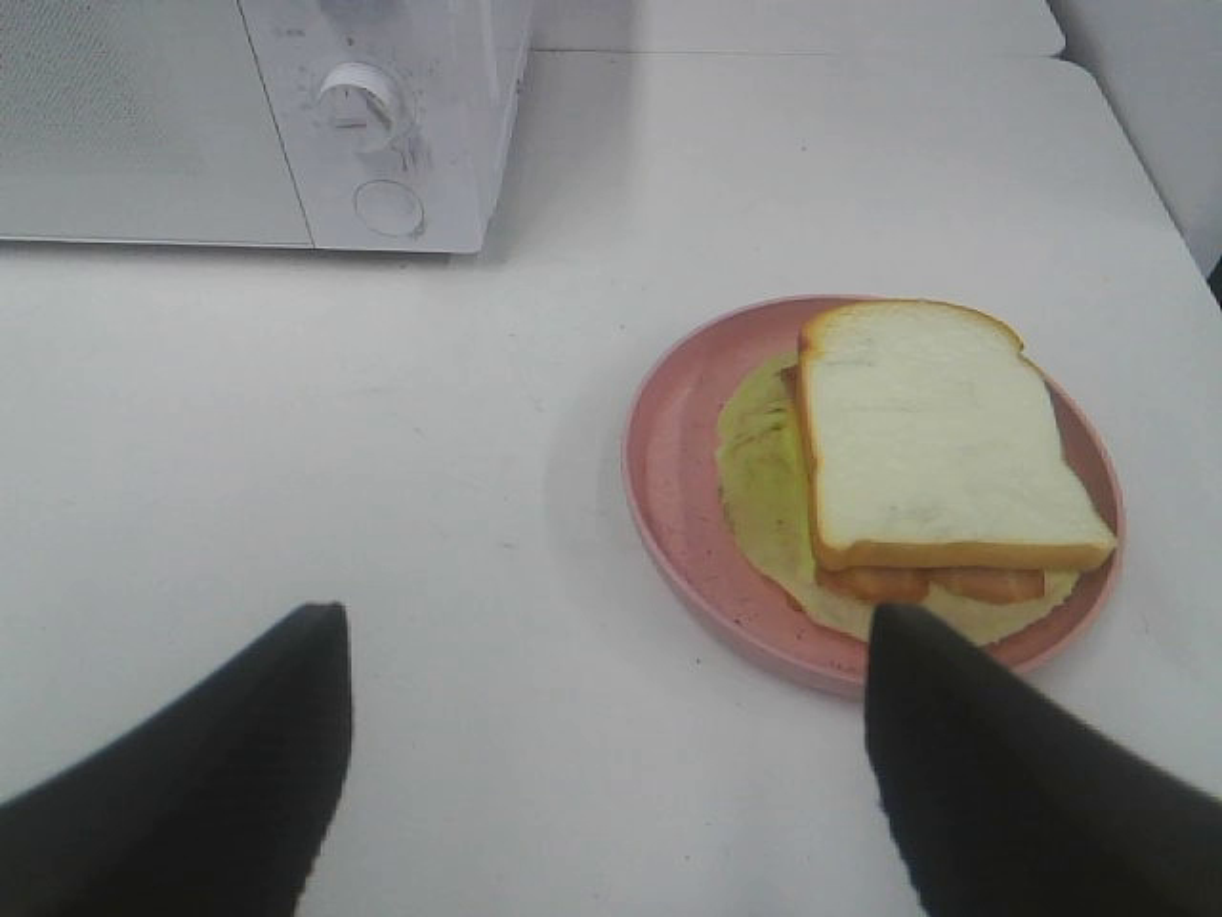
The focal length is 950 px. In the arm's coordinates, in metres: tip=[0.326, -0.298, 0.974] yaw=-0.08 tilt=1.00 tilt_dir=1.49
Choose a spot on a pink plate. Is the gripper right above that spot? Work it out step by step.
Pink plate: at (659, 480)
Spot straight below the gripper: below the image
Gap right in the image: about 0.031 m
Gap up in the image: about 0.192 m
Image right, in the arm's axes = (cos(yaw), sin(yaw)) = (cos(-0.08), sin(-0.08)) = (0.997, -0.080)
Image up, in the arm's axes = (-sin(yaw), cos(yaw)) = (0.080, 0.997)
Move = gap right * image right + gap up * image up = 0.031 * (0.997, -0.080) + 0.192 * (0.080, 0.997) = (0.046, 0.189) m
Goal = tip + move = (0.326, -0.298) + (0.046, 0.189) = (0.372, -0.109) m
Distance to move = sqrt(0.046^2 + 0.189^2) = 0.195 m
Lined up (within 0.02 m)? 0.195 >= 0.02, so no
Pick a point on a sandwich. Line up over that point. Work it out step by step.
Sandwich: at (946, 449)
Spot straight below the gripper: below the image
Gap right in the image: about 0.142 m
Gap up in the image: about 0.172 m
Image right, in the arm's axes = (cos(yaw), sin(yaw)) = (cos(-0.08), sin(-0.08)) = (0.997, -0.080)
Image up, in the arm's axes = (-sin(yaw), cos(yaw)) = (0.080, 0.997)
Move = gap right * image right + gap up * image up = 0.142 * (0.997, -0.080) + 0.172 * (0.080, 0.997) = (0.155, 0.160) m
Goal = tip + move = (0.326, -0.298) + (0.155, 0.160) = (0.481, -0.138) m
Distance to move = sqrt(0.155^2 + 0.160^2) = 0.223 m
Lined up before moving (within 0.02 m)? 0.223 >= 0.02, so no
